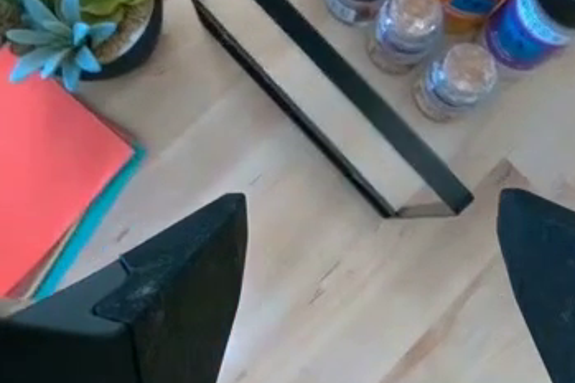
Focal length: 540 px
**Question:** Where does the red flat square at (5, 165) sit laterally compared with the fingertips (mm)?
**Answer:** 219 millimetres left

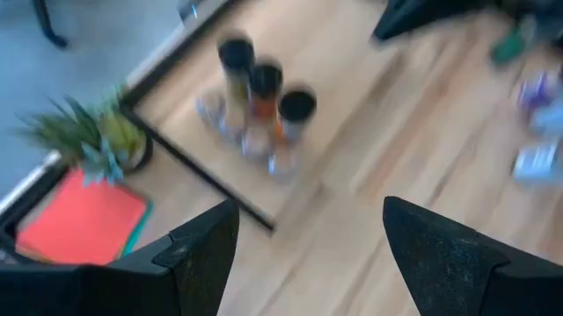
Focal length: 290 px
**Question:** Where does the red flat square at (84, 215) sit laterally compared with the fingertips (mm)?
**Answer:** 301 millimetres left

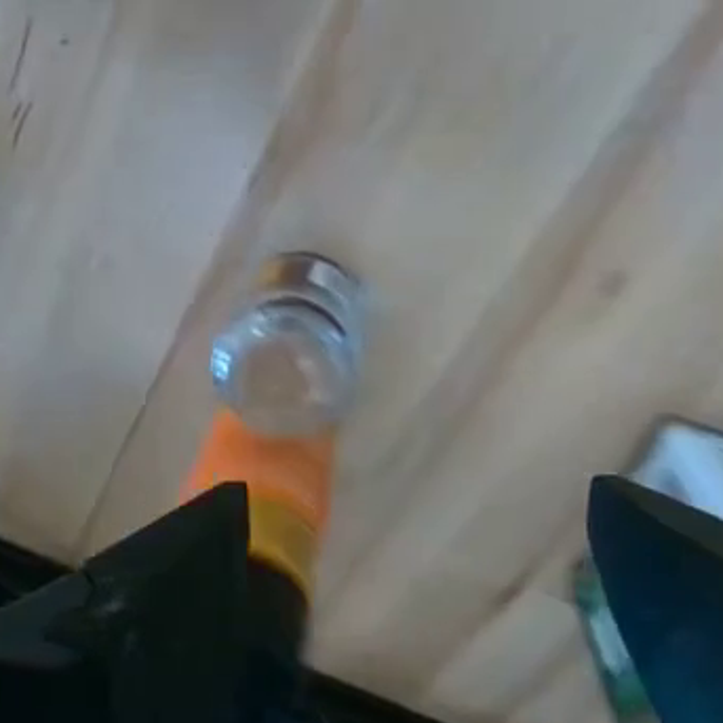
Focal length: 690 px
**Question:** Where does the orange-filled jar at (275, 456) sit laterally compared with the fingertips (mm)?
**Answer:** 33 millimetres left

